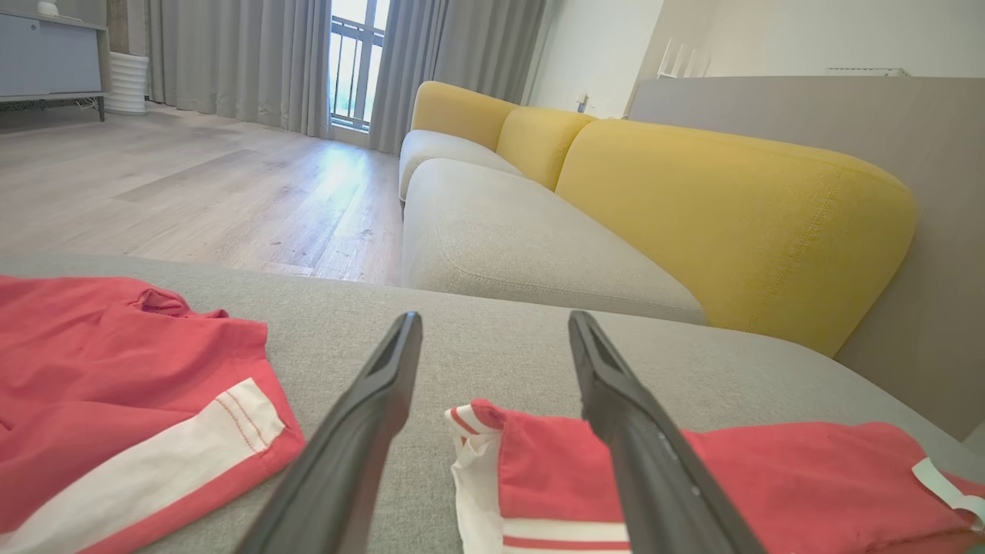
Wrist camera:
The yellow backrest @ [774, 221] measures 413 mm across.
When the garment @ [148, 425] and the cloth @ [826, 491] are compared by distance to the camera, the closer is the garment.
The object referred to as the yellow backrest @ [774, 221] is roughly 1098 mm long.
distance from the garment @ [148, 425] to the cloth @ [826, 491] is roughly 377 mm
